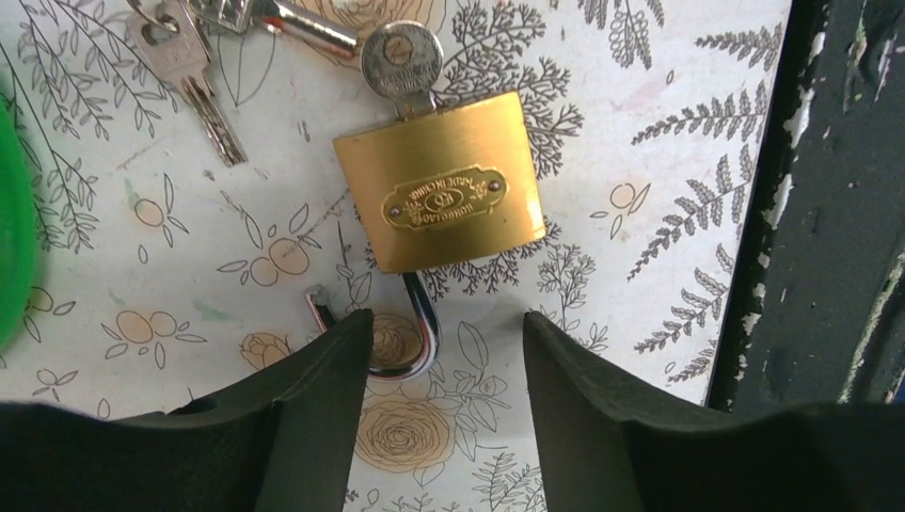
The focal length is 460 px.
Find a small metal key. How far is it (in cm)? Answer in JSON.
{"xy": [331, 37], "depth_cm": 11.5}
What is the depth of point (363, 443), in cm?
17.4
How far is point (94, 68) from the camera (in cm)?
11.8
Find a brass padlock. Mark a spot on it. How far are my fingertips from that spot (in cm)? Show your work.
Where the fingertips would meet: at (448, 318), depth ≈ 14.9 cm
Brass padlock: at (438, 168), depth ≈ 11.4 cm
Ahead = object depth - fingertip depth = 11.4 - 14.9 = -3.5 cm
Right of the fingertips ≈ -0.2 cm
Down from the fingertips ≈ -4.2 cm
Straight-line distance = √(ahead² + right² + down²) = √((-3.5)² + (-0.2)² + (-4.2)²) = 5.5 cm
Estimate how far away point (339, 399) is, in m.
0.106
